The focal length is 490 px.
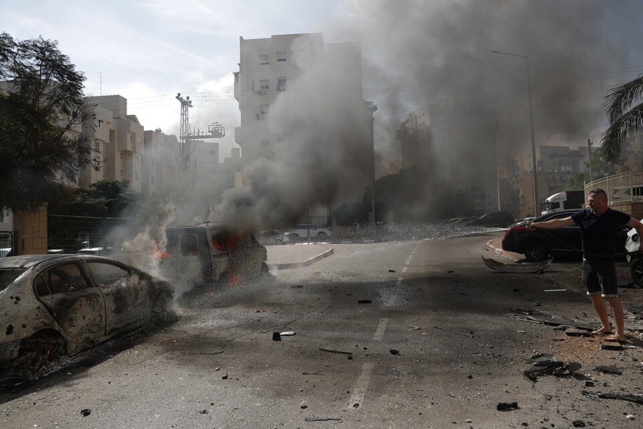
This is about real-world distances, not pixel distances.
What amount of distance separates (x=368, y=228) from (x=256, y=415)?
87.8 ft

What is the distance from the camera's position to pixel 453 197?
1215 inches

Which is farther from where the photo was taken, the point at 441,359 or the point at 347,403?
the point at 441,359

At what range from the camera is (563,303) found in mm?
7207

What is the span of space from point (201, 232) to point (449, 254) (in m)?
10.4

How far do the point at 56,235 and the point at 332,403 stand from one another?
439 inches

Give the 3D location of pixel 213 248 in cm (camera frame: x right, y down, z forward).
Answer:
(-207, 65, 928)

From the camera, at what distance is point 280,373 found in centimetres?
434

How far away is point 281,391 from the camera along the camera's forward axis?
3.88 metres

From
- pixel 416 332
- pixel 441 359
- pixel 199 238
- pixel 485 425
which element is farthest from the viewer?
pixel 199 238

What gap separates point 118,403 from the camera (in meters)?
3.78

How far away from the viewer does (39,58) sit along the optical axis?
11320 millimetres

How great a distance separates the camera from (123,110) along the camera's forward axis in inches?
2334

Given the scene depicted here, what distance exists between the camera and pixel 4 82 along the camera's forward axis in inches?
448

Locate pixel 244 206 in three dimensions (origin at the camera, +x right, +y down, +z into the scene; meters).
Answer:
(-2.07, -0.21, 12.96)

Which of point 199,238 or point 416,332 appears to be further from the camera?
point 199,238

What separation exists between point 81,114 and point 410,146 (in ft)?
55.2

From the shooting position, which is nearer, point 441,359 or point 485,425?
point 485,425

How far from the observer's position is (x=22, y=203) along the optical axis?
1114cm

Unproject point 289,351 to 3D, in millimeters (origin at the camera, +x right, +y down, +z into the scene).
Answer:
(-332, 1430, 5066)

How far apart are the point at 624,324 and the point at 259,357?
4352mm

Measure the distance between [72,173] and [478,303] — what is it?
1041 centimetres

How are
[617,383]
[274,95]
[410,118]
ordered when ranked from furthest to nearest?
[274,95], [410,118], [617,383]
